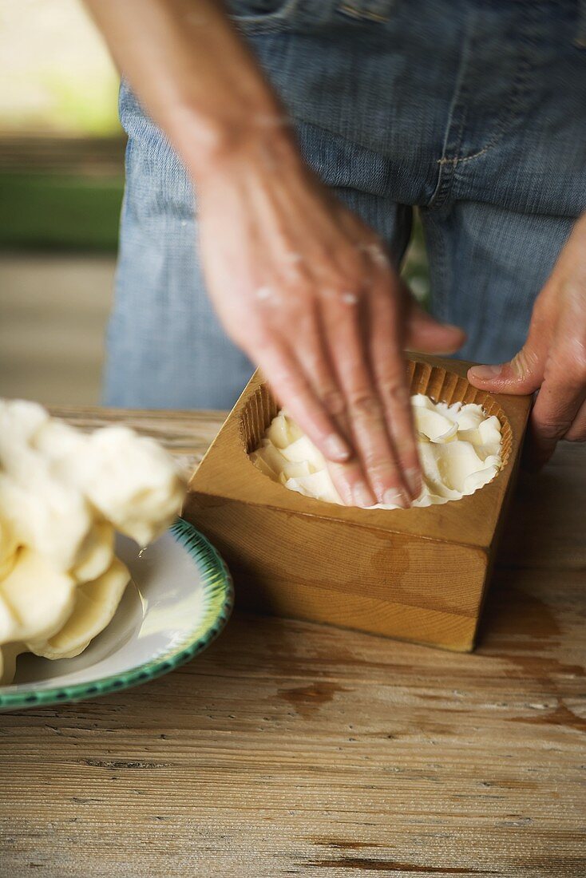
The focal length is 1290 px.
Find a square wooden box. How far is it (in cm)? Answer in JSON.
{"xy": [355, 543], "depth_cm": 56.6}
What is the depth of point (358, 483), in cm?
58.2
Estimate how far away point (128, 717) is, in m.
0.555
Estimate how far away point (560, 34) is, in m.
0.685
